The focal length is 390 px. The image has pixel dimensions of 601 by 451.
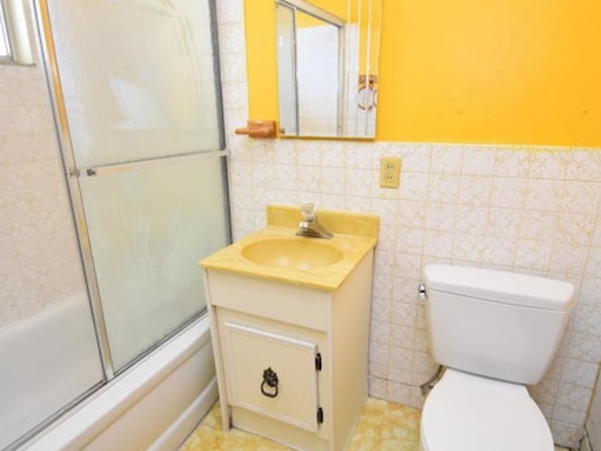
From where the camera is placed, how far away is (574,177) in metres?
1.24

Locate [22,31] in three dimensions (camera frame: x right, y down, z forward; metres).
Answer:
(-1.09, -0.77, 1.61)

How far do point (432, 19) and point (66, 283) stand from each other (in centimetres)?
186

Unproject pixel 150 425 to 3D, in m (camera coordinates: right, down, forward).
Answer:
(-0.54, 0.73, 1.43)

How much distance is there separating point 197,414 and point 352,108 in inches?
55.5

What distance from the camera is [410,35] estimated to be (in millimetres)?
1349

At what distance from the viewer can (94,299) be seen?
4.47ft

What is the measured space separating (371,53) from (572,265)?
1.02m

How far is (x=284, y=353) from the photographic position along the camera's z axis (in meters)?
1.37

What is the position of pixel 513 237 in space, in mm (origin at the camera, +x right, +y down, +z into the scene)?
(763, 45, 1368)

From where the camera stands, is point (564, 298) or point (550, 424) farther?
point (550, 424)

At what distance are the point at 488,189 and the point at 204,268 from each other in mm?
1037

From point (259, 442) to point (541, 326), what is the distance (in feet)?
3.76

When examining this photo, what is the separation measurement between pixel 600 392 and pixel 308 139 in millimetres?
1425

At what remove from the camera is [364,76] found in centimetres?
143

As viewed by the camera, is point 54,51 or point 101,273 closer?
point 54,51

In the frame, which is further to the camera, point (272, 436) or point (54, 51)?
point (272, 436)

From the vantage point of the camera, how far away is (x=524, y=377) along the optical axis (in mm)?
1259

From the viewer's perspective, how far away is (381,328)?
1679mm

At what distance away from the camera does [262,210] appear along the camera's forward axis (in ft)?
5.89

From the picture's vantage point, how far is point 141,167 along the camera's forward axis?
145 cm
